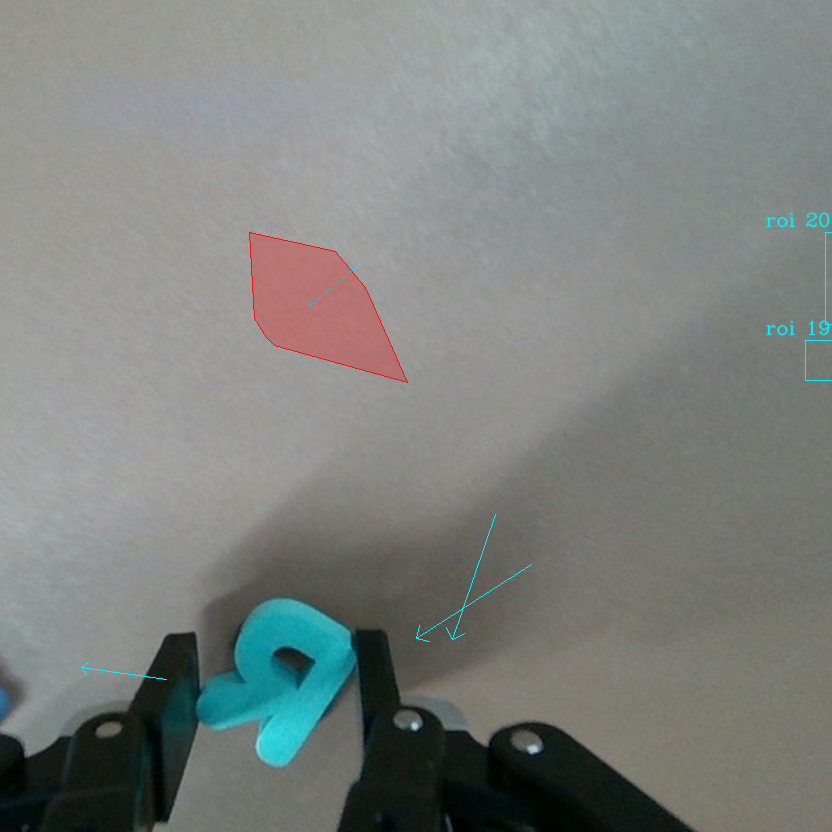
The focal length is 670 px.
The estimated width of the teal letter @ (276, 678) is 2.4 centimeters.
